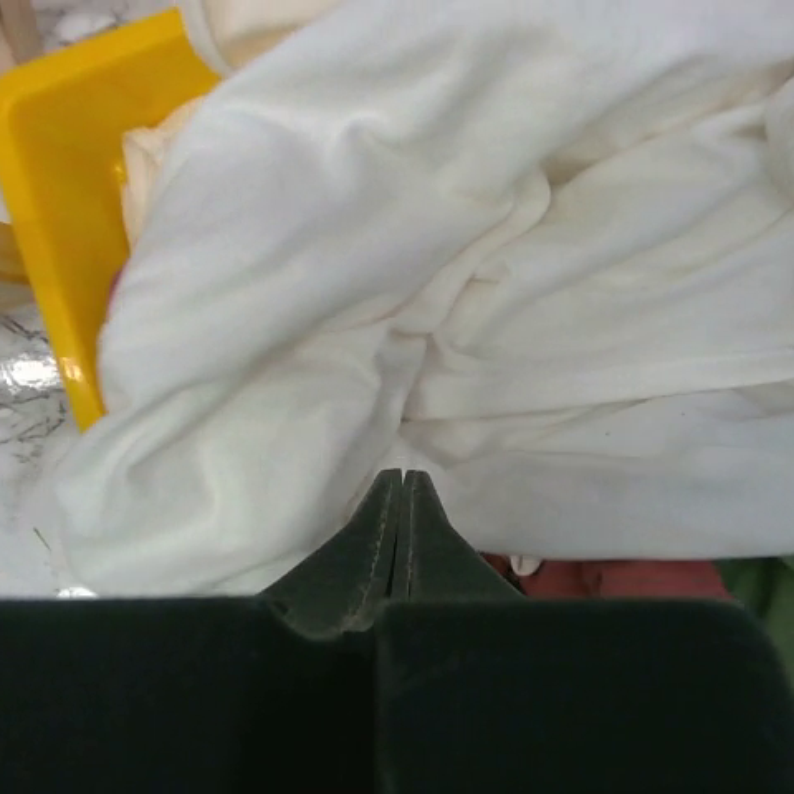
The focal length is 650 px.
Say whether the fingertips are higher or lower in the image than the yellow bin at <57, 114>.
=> lower
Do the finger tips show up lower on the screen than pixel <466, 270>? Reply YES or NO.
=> YES
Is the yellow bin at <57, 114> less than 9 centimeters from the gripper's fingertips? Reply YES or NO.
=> NO
